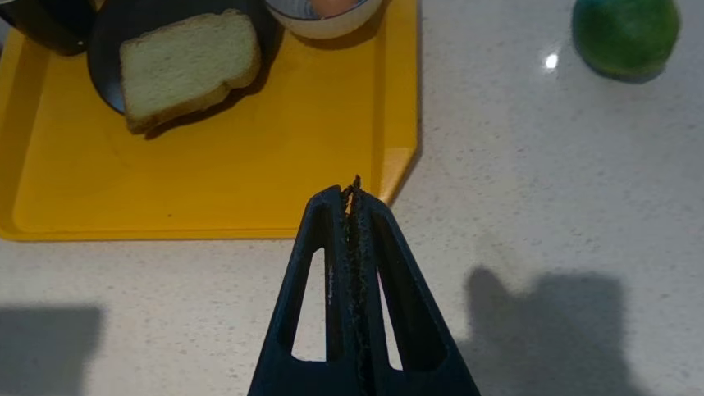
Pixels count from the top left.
The depth of the spot at x=542, y=342 is 38cm.
In camera coordinates, the yellow tray at x=194, y=182 has a depth of 47cm.
The distance between the lens and the bread at x=189, y=66 is 48cm.
The spot at x=621, y=56 lies at roughly 41cm from the camera.
A straight line from the lime at x=625, y=20 to the yellow tray at x=194, y=182 would be 36cm long.
Relative to the camera, the lime at x=625, y=20 sits at a depth of 41cm.
The range from the camera to the spot at x=496, y=194 is 43cm.
